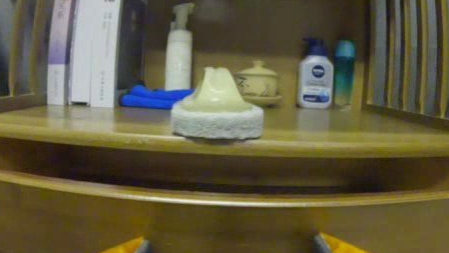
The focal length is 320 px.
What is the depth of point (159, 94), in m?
0.43
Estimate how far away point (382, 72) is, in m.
0.53
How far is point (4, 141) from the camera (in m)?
0.26
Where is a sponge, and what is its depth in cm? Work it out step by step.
Location: (213, 115)
Edges: (176, 103), (248, 103)
Size in pixels = 248 - 176 = 72 px
True size ~ 5.6 cm
Distance from the camera = focal length * true size / size in pixels = 320 * 5.6 / 72 = 24.9 cm
